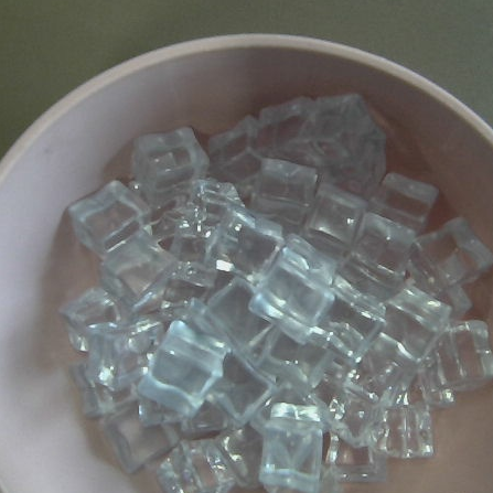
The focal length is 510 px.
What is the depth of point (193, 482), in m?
0.21
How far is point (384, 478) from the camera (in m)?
0.22
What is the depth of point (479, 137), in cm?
15.1
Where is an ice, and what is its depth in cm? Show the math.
Location: (111, 213)
Edges: (77, 237), (138, 196)
Apparent span = √((138 − 77)² + (237 − 196)²) = 73 px
True span ≈ 2.9 cm
Depth = focal length × true span ÷ apparent span = 510 × 2.9 ÷ 73 = 20.3 cm
